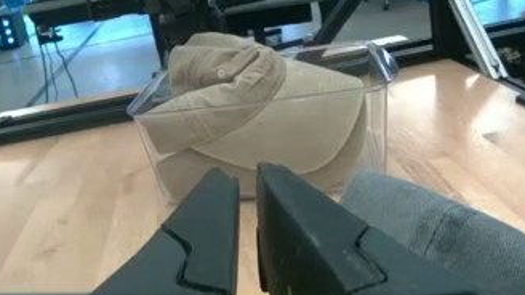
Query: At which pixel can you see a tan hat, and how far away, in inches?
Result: (247, 98), 19 inches
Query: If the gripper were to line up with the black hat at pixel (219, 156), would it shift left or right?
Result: I can't spot any black hat.
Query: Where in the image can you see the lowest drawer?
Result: I can't spot any lowest drawer.
